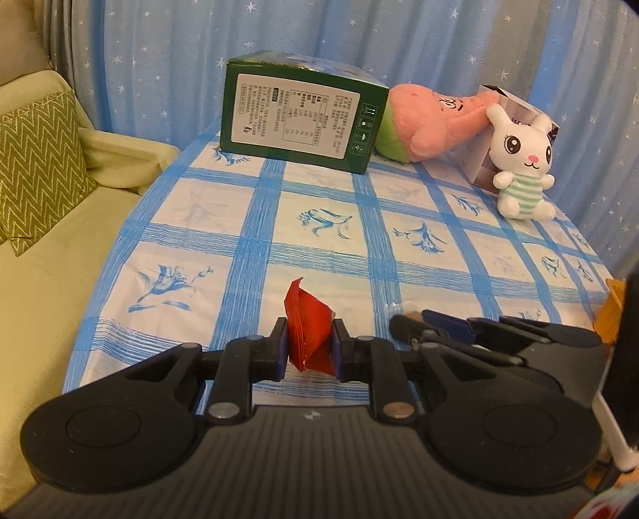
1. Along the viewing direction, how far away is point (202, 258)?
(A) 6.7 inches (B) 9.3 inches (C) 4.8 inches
B
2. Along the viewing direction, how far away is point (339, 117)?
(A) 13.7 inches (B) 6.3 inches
A
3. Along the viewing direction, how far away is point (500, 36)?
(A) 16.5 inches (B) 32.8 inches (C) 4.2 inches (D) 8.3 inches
A
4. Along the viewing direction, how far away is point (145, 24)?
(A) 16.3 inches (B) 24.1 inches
B
